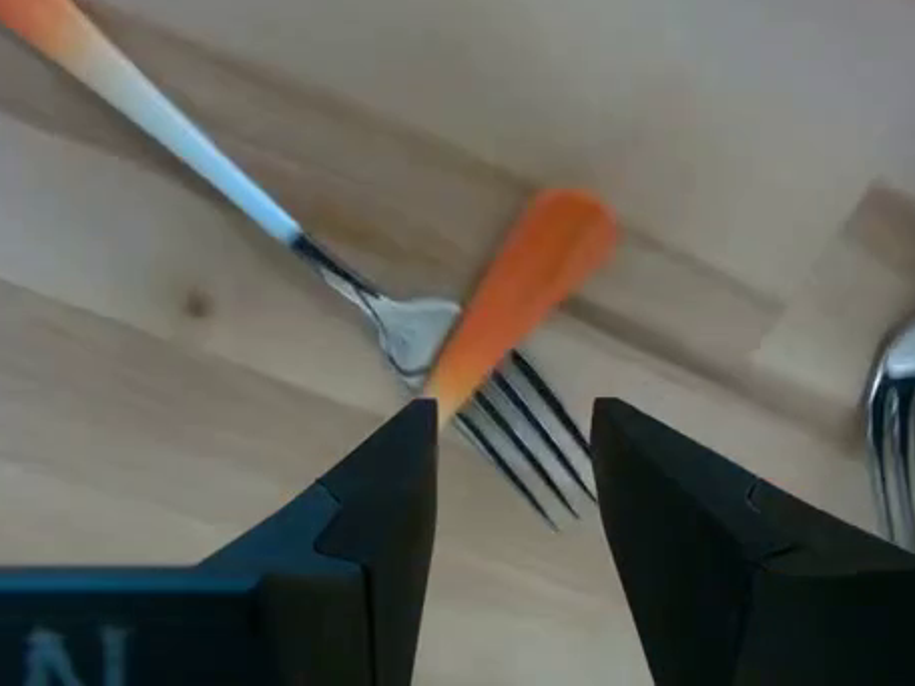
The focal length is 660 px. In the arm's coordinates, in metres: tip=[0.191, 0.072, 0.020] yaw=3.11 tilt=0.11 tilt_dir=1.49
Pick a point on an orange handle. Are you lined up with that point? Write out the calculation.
Orange handle: pixel (512, 295)
Spot straight below the gripper: (520, 344)
Gap right in the image ≈ -0.002 m
Gap up in the image ≈ 0.011 m
Image right, in the arm's axes = (cos(yaw), sin(yaw)) = (cos(3.11), sin(3.11)) = (-1.000, 0.032)
Image up, in the arm's axes = (-sin(yaw), cos(yaw)) = (-0.032, -1.000)
Move = gap right × image right + gap up × image up = -0.002 × (-1.000, 0.032) + 0.011 × (-0.032, -1.000) = (0.002, -0.011) m
Goal = tip + move = (0.191, 0.072) + (0.002, -0.011) = (0.193, 0.061) m
Length of the move = √(0.002² + (-0.011)²) = 0.011 m
Lined up (within 0.02 m)? 0.011 < 0.02, so yes
